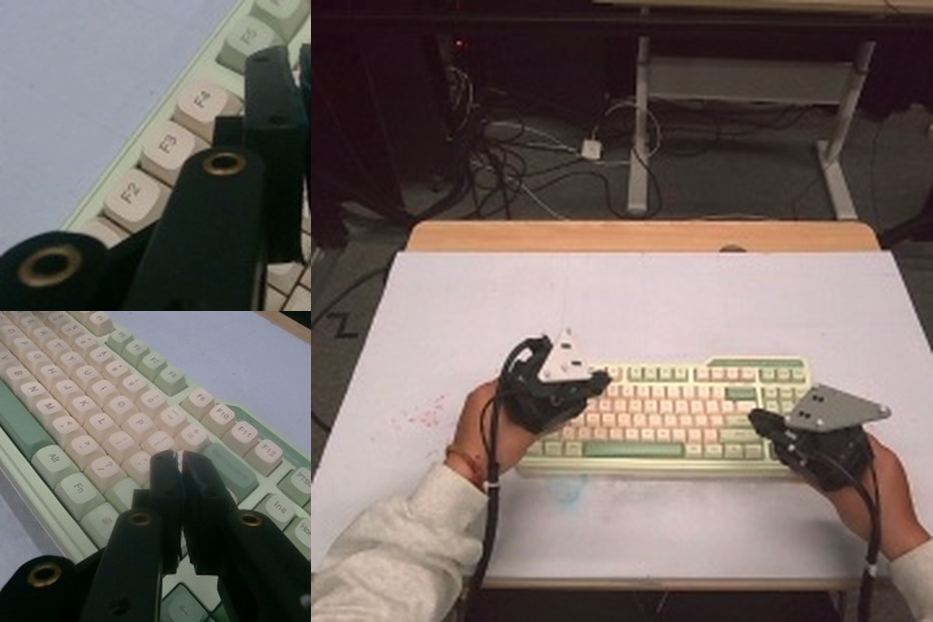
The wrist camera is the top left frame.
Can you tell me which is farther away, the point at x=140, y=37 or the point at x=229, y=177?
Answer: the point at x=140, y=37
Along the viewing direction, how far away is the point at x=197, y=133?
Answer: around 163 millimeters
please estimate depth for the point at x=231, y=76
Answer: around 174 millimeters
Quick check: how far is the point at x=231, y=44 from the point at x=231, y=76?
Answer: around 12 millimeters
